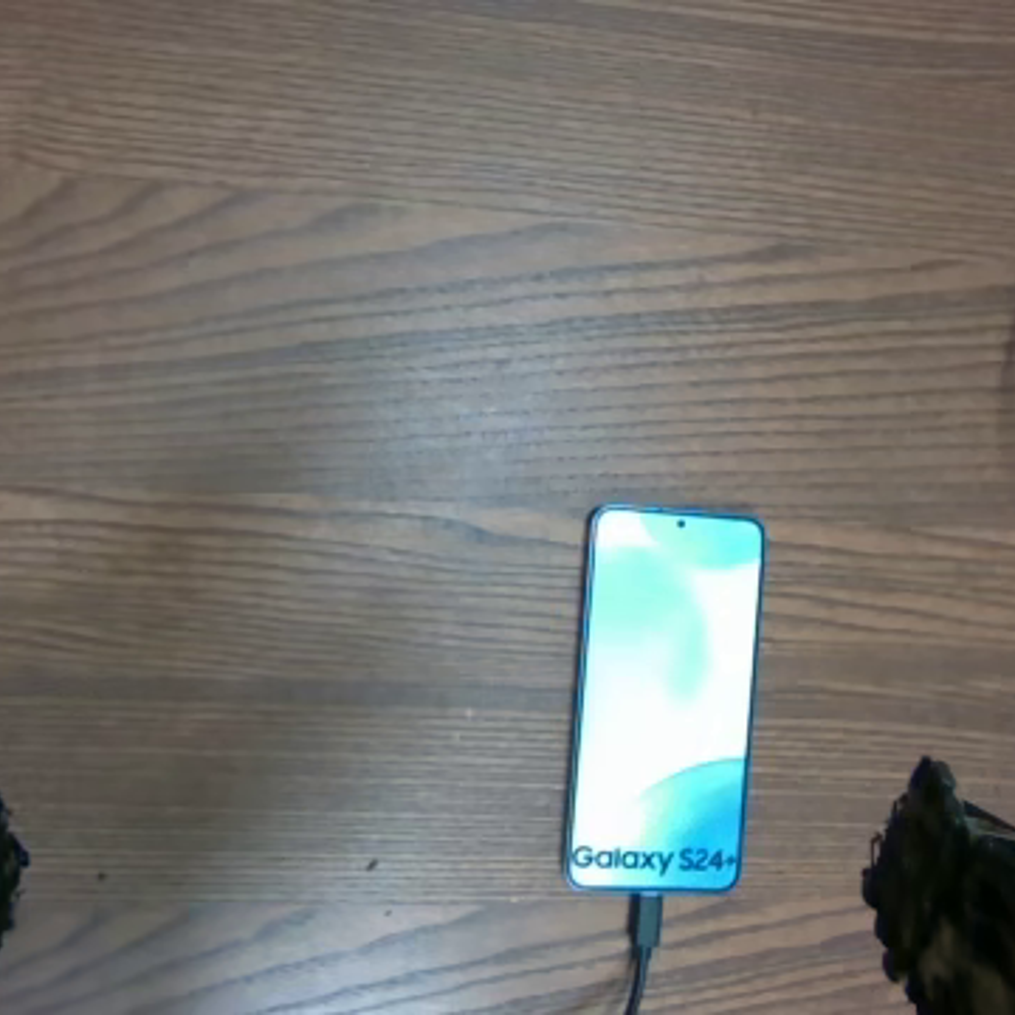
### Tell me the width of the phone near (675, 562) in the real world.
To grasp the phone near (675, 562), the gripper must open about 0.075 metres.

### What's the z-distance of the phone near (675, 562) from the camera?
Seen from the camera, the phone near (675, 562) lies at a depth of 0.377 metres.

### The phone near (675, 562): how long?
The physical length of the phone near (675, 562) comes to roughly 0.156 metres.

